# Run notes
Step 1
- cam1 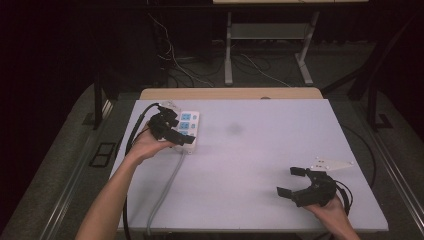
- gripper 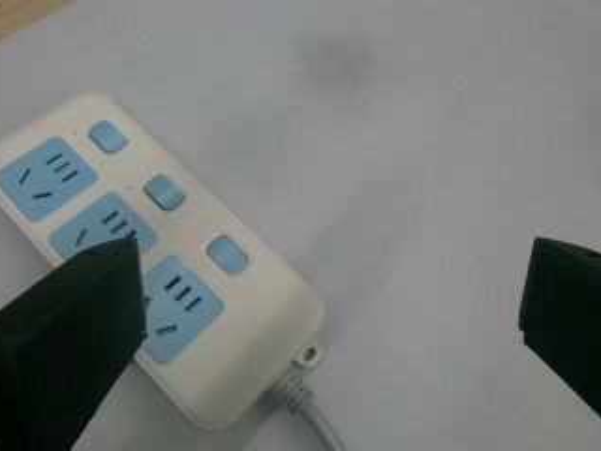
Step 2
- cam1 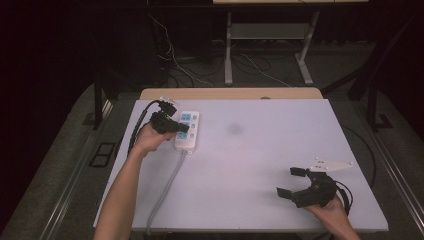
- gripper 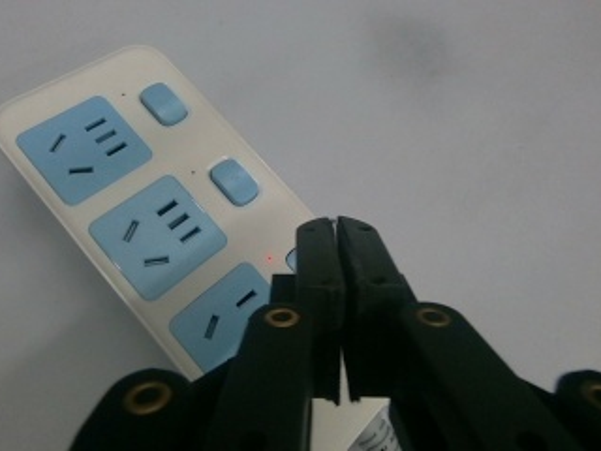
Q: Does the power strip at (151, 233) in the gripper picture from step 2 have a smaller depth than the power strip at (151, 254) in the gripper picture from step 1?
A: yep
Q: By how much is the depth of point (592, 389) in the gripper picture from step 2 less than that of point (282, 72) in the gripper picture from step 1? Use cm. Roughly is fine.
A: 21
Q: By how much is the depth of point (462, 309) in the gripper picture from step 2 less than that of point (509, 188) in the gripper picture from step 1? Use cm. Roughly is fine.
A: 6
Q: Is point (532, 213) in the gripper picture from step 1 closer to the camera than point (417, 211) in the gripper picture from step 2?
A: nope
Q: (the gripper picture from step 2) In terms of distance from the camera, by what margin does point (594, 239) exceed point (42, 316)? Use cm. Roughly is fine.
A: 7
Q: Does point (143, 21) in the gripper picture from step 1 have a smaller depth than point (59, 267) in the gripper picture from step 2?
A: nope
